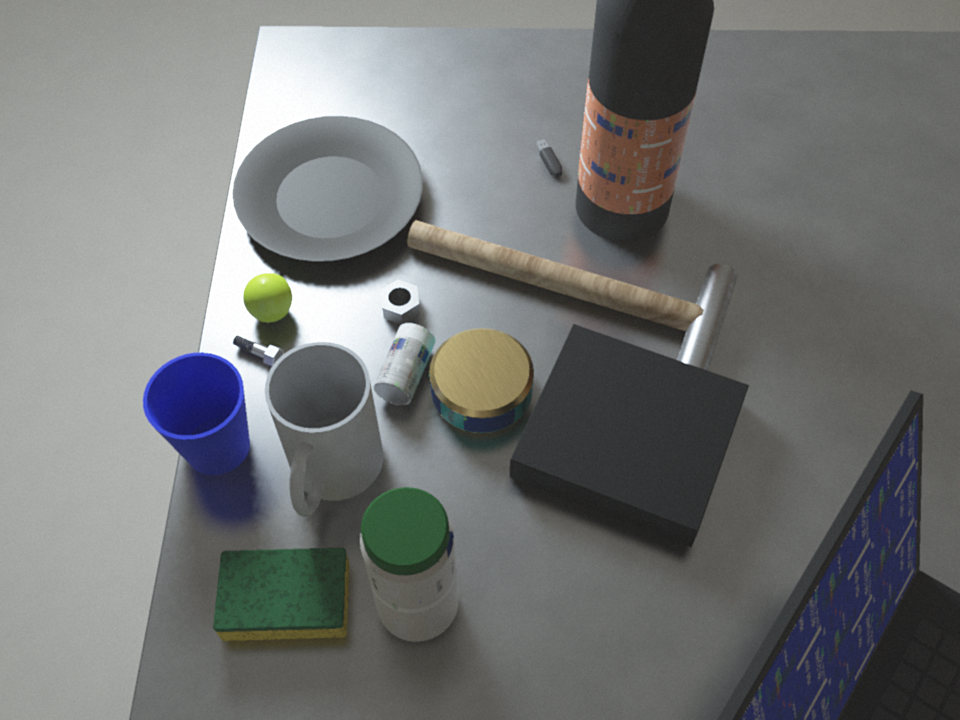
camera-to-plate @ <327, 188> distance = 1.006 m.
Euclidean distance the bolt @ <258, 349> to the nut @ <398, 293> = 0.131 m.
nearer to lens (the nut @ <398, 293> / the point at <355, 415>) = The point at <355, 415>.
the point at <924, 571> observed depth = 0.807 m.
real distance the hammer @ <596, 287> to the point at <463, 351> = 0.135 m.
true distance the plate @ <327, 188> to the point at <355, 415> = 0.330 m.
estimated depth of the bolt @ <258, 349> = 0.901 m.
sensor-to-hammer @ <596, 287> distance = 0.919 m.
